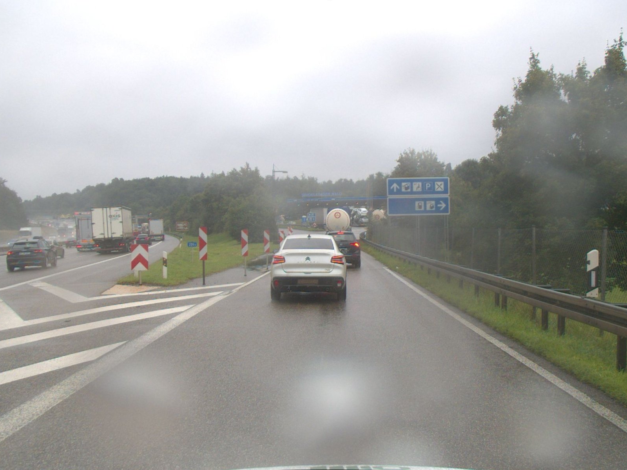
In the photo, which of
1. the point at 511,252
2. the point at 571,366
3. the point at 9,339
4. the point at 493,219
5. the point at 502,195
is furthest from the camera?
the point at 502,195

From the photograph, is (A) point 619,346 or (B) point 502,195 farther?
(B) point 502,195

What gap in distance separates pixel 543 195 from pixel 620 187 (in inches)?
79.6

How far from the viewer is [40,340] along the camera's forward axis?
922cm

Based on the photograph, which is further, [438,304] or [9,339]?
[438,304]

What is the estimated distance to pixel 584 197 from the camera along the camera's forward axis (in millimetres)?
18379

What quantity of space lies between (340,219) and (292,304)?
40754 millimetres

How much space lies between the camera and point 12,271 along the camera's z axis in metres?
29.9

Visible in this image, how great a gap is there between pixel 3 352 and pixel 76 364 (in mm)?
1530

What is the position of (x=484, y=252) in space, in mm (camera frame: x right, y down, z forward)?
(5390, 519, 19798)

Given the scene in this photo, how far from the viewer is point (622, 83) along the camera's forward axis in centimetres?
1815

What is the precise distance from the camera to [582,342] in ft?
28.1

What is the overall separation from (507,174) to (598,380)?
1359 cm

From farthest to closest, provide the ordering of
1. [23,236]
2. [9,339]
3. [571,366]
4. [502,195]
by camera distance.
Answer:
[23,236] → [502,195] → [9,339] → [571,366]

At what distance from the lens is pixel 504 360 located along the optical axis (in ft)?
25.6

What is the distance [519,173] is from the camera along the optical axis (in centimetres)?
2245

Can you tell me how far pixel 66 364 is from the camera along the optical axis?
293 inches

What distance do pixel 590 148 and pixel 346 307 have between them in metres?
11.1

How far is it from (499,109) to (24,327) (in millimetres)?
16053

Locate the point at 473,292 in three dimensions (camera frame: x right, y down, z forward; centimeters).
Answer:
(405, 140, 1592)

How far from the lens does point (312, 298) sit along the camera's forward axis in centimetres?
1371

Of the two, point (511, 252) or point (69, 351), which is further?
point (511, 252)

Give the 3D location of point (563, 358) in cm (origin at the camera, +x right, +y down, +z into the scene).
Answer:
(301, 142, 755)
